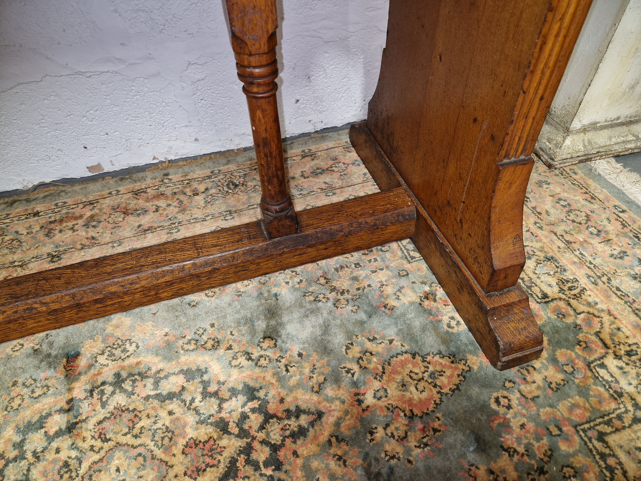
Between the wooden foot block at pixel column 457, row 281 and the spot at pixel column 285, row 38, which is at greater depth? spot at pixel column 285, row 38
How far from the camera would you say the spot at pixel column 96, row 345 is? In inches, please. 34.0
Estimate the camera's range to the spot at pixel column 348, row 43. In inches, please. 45.0
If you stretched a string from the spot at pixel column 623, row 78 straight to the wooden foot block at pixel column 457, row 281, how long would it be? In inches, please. 23.4
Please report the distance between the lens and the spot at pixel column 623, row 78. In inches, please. 41.6
